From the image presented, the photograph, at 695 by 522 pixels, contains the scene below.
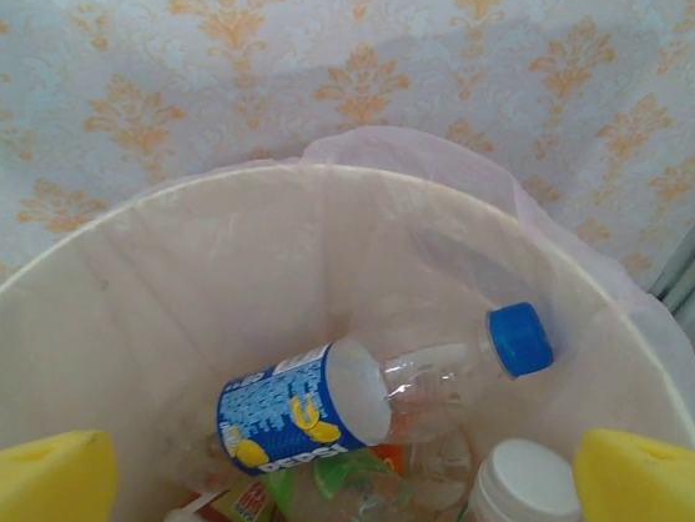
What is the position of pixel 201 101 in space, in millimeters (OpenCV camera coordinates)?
(-89, -97, 299)

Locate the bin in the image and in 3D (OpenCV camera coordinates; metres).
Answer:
(126,310), at (-0.111, 0.025, 0.242)

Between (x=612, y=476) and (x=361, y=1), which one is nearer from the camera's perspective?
(x=612, y=476)

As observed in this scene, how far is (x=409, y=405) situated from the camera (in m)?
0.234

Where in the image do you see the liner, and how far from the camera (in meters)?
(438,160), 0.222 meters

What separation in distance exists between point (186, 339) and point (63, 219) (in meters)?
0.150

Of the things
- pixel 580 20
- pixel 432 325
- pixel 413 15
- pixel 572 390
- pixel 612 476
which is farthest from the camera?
pixel 580 20

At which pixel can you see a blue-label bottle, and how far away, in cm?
[313, 410], 23.4 cm

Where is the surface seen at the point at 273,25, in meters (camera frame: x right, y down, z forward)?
(-0.041, -0.132, 0.273)

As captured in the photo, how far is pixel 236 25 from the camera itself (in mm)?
270

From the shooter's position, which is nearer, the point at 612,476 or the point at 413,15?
the point at 612,476

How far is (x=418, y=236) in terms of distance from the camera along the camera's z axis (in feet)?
0.804

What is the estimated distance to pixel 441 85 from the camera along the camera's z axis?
0.321 metres

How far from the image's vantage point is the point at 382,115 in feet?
1.082

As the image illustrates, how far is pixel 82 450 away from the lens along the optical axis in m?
0.081

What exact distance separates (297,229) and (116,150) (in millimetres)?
146

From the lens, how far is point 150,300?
0.820ft

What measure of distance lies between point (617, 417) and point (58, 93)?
1.059ft

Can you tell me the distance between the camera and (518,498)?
0.193 meters

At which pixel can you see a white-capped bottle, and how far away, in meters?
(525, 491), 0.194 meters

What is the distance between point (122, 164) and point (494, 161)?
268mm
